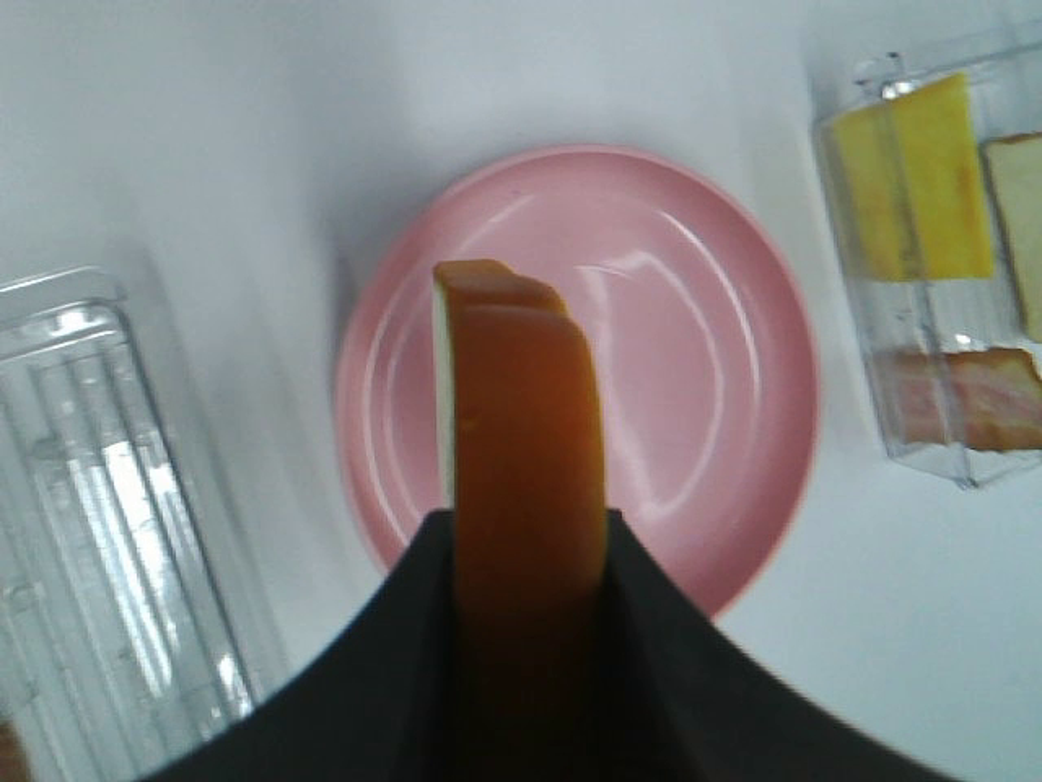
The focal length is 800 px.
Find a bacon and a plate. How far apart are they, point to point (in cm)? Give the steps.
Bacon: pixel (997, 383), depth ≈ 32.3 cm
Plate: pixel (681, 297), depth ≈ 35.6 cm
Gap across the image ≈ 12.4 cm
Depth gap = 35.6 - 32.3 = 3.3 cm
Total distance = sqrt(gap across the image^2 + depth gap^2) = sqrt(12.4^2 + 3.3^2) = 12.8 cm
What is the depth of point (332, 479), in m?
0.316
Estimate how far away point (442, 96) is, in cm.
33.0
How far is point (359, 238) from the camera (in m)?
0.319
